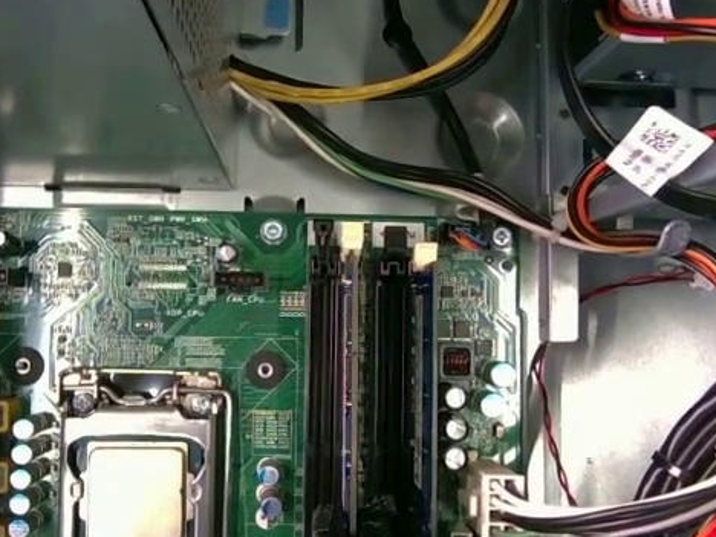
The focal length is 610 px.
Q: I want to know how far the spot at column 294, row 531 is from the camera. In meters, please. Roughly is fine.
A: 0.18 m
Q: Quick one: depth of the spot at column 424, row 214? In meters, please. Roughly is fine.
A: 0.20 m
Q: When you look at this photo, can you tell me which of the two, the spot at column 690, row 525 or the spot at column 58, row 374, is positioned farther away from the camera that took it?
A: the spot at column 58, row 374
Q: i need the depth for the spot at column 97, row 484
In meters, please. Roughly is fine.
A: 0.17 m
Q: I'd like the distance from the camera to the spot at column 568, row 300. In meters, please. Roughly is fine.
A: 0.20 m
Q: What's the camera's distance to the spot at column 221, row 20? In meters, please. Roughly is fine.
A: 0.16 m
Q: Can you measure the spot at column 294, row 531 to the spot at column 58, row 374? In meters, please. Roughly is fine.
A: 0.09 m
